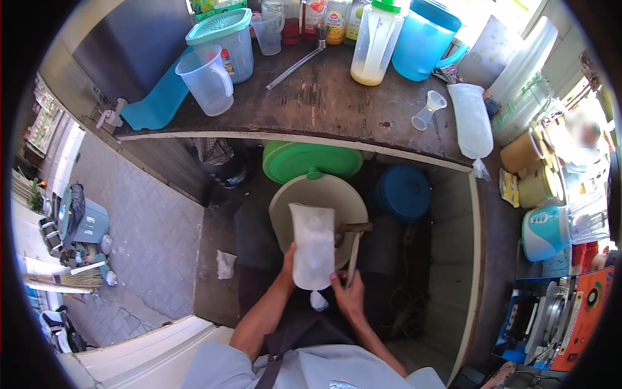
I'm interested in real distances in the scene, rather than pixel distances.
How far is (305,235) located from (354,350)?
29.7 centimetres

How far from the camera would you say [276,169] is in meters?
0.681

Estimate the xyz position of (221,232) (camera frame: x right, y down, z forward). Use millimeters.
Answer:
(-581, 213, 1089)

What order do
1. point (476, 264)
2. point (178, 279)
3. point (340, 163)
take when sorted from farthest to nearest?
point (178, 279), point (340, 163), point (476, 264)

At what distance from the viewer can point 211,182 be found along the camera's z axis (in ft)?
3.600

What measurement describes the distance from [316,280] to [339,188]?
348 millimetres

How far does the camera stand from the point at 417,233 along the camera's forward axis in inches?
44.61

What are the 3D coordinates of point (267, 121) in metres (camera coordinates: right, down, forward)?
(-0.096, -0.144, 0.356)

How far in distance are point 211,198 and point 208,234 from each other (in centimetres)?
23.0

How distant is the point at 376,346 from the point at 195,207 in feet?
4.532

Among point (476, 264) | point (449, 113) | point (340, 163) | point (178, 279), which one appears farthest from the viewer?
point (178, 279)

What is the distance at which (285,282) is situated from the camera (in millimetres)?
463

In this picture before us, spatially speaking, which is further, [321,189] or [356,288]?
[321,189]

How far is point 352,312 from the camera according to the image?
39.3 cm

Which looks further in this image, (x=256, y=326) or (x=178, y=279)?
(x=178, y=279)

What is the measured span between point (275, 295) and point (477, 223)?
0.518 meters

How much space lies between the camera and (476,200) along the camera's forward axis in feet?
1.206

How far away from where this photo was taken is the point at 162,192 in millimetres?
1229

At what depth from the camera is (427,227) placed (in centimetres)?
116.4

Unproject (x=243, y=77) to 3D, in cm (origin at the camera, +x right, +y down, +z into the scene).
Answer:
(-17.0, -27.3, 37.6)

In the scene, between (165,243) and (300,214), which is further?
(165,243)

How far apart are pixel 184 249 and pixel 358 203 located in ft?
4.093

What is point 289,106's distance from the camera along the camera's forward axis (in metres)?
0.373
